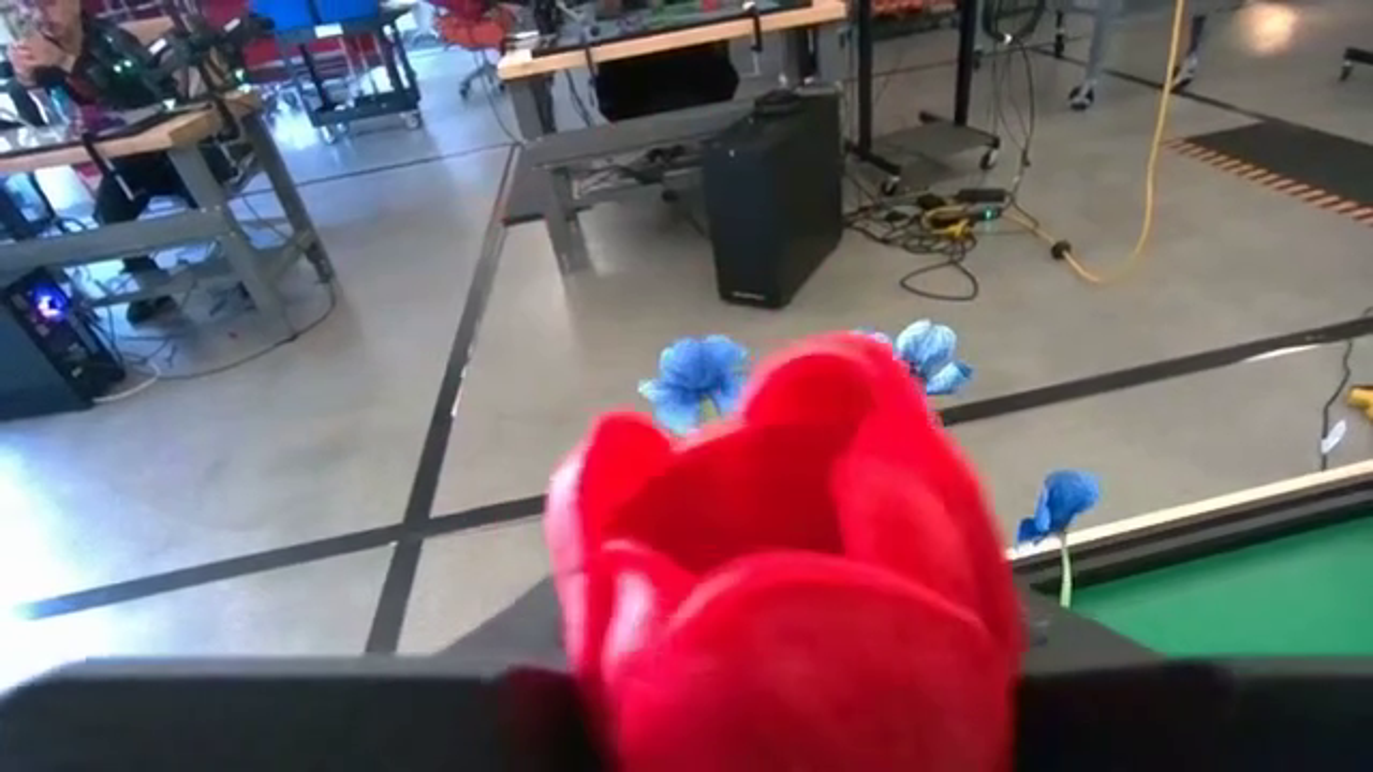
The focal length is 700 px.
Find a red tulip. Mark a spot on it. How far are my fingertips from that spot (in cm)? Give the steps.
Where the fingertips would meet: at (757, 513), depth ≈ 11.0 cm
Red tulip: at (784, 575), depth ≈ 6.2 cm
Forward = object depth - fingertip depth = 6.2 - 11.0 = -4.8 cm
Right of the fingertips ≈ -0.2 cm
Down from the fingertips ≈ -0.3 cm
Total distance = sqrt(forward^2 + right^2 + down^2) = sqrt((-4.8)^2 + (-0.2)^2 + (-0.3)^2) = 4.8 cm
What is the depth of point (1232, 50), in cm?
376.8
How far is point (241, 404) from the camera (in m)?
2.388
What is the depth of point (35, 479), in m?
2.188
